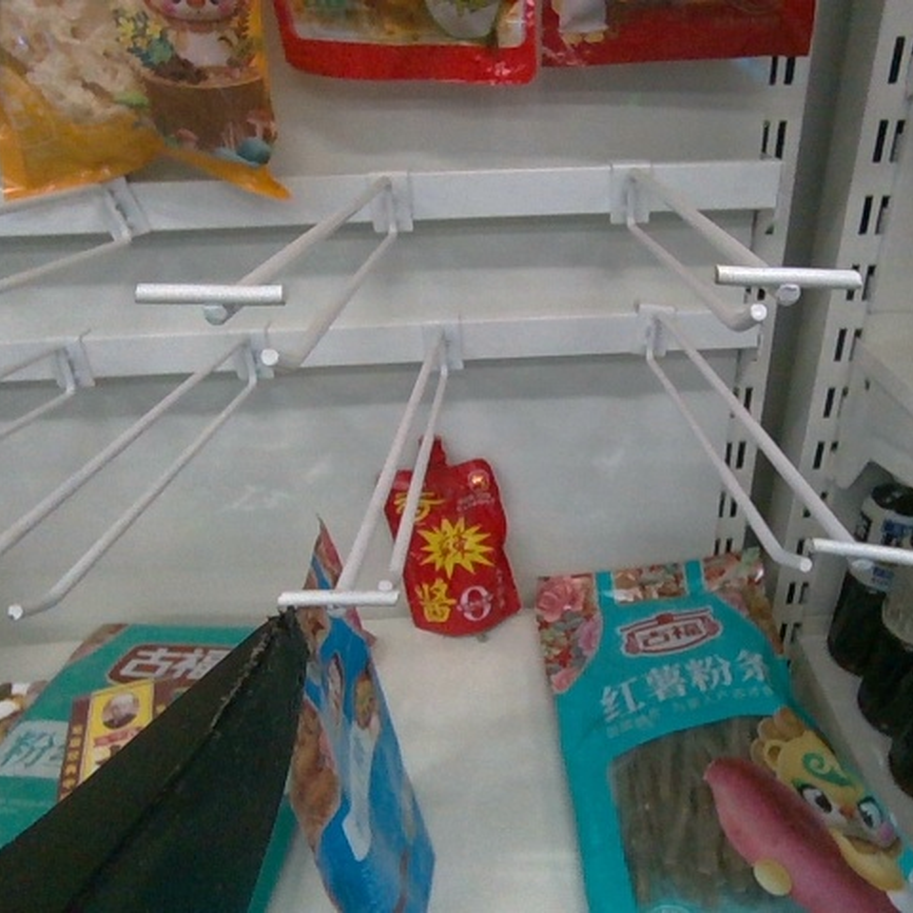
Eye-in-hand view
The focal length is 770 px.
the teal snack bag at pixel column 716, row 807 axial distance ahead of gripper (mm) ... 215
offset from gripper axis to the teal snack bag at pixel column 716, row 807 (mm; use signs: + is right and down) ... (93, 332)
